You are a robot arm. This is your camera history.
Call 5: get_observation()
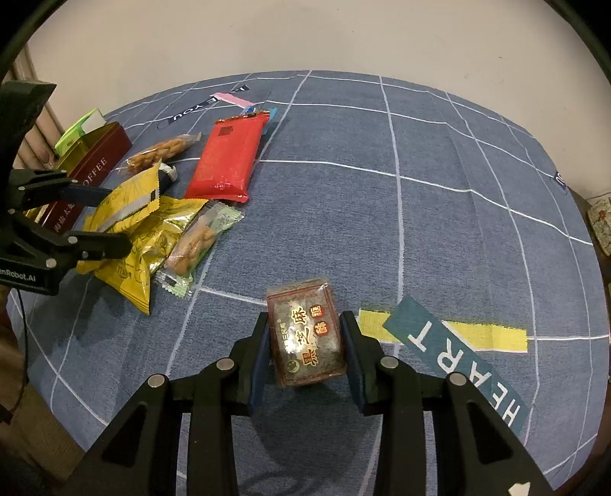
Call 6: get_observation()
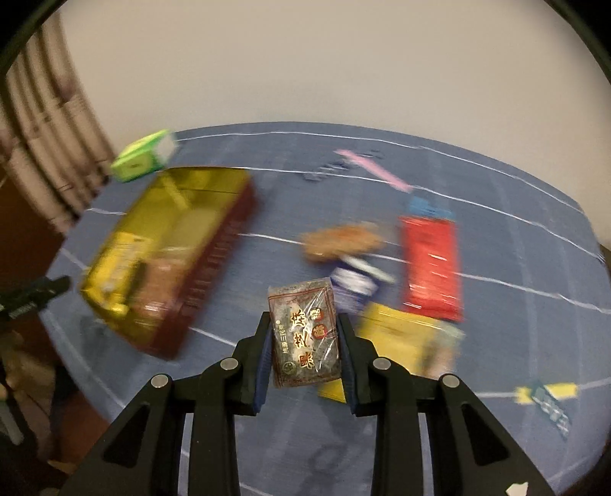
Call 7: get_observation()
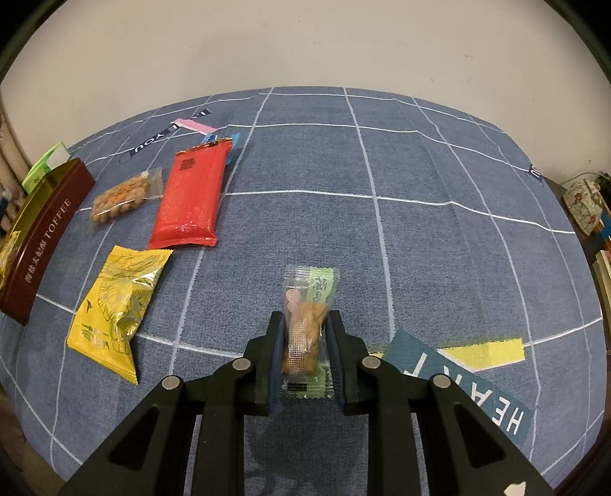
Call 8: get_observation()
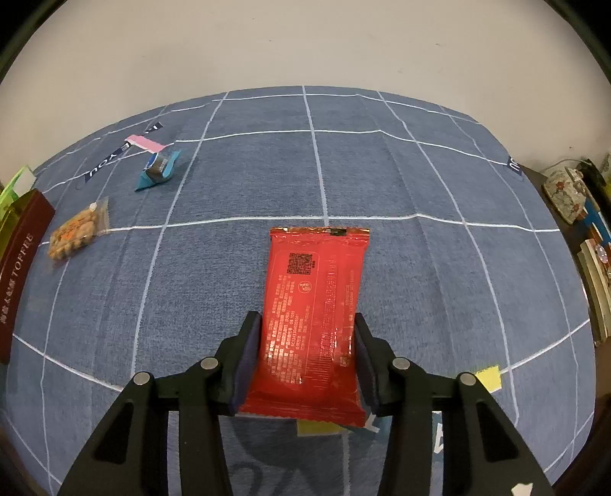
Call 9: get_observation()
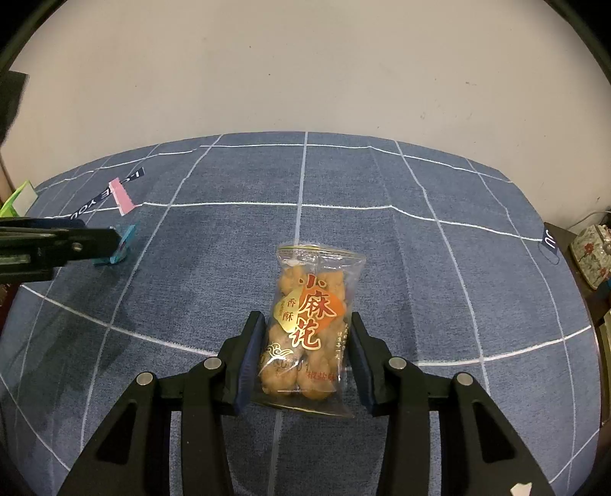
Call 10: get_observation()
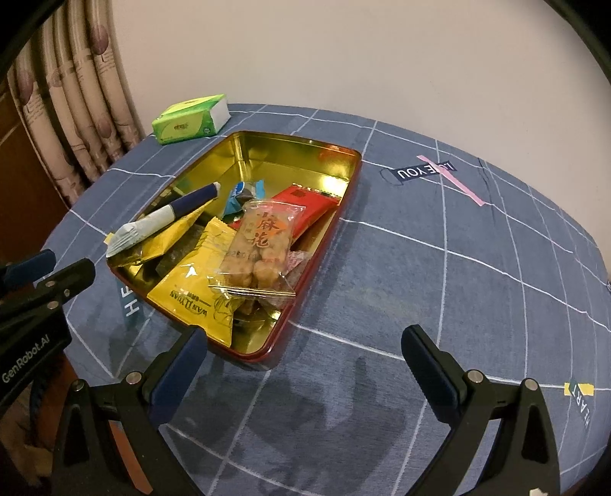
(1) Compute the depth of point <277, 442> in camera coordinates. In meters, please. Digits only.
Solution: 0.127
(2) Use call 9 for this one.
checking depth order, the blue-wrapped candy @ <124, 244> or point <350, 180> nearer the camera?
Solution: blue-wrapped candy @ <124, 244>
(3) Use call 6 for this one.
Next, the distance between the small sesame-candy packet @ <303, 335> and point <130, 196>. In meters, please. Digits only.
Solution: 0.474
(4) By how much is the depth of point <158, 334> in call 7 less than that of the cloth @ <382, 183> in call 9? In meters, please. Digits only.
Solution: 0.092
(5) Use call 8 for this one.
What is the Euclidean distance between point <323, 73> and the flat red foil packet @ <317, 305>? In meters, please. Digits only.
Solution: 0.371
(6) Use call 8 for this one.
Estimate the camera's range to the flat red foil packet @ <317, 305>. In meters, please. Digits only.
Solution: 0.113
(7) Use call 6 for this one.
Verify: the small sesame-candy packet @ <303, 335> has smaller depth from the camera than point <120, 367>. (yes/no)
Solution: yes
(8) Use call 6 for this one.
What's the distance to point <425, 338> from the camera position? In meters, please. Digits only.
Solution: 0.172
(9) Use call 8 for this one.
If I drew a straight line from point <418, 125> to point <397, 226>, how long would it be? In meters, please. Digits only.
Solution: 0.201
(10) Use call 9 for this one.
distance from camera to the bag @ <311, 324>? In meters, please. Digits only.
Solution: 0.105
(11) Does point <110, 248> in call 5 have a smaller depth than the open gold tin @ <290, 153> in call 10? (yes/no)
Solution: yes
